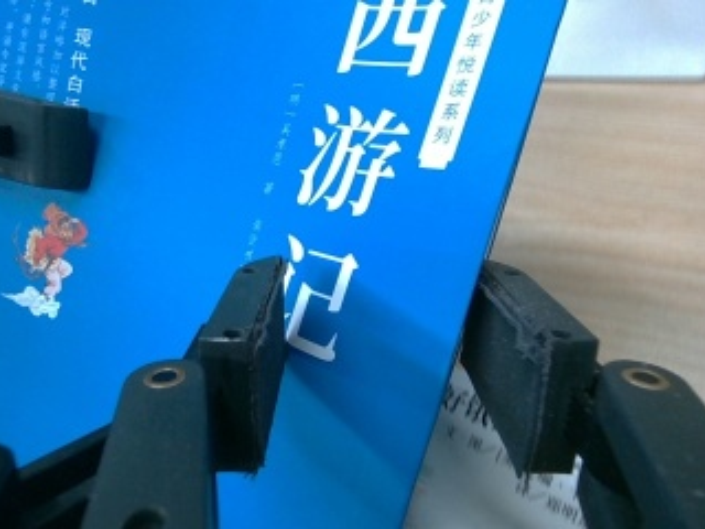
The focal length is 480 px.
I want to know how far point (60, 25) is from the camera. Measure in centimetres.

17.1

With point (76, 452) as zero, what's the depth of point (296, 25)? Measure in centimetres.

5.5

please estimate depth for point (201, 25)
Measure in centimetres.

14.0

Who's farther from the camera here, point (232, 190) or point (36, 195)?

point (36, 195)

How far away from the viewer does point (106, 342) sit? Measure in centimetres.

16.0

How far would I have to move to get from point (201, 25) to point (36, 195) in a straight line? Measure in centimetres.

9.3

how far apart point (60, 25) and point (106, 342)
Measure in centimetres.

11.8

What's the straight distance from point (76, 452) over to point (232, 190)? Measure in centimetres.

8.1

